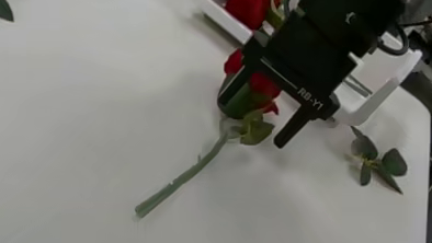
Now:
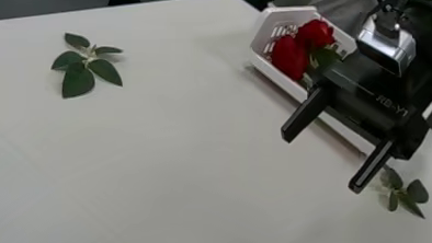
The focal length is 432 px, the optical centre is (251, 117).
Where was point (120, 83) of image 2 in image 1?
[10, 18]
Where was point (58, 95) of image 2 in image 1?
out of view
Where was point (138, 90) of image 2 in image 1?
[36, 28]
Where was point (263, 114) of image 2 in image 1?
[209, 67]
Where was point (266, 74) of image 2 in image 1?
[218, 22]
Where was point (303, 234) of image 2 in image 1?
[244, 216]
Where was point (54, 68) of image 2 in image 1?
out of view
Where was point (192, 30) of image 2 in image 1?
out of view
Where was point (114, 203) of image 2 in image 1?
out of view
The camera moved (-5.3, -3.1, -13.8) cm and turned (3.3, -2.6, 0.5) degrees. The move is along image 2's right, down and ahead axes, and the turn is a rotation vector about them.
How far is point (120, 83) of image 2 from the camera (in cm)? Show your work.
In image 1: (10, 18)
Lens distortion: small
Corrected for the turn = (10, 18) rotated by (-3.3, 2.6, -0.5) degrees = (37, 48)
Parallax in x = 37 - 120 = -83 px
Pixels from centre = 37 - 251 = -214 px
Depth = (focal length · move right - pixels from centre · move ahead) / parallax = (432 · (-5.3) - (-214) · (-13.8)) / (-83) = (-2289.6 - 2953.2) / (-83) = -5242.8 / (-83) = 63.2 cm
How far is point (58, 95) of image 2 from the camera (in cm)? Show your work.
In image 1: out of view, so can't triangulate
Depth by eye ≈ 54.2 cm
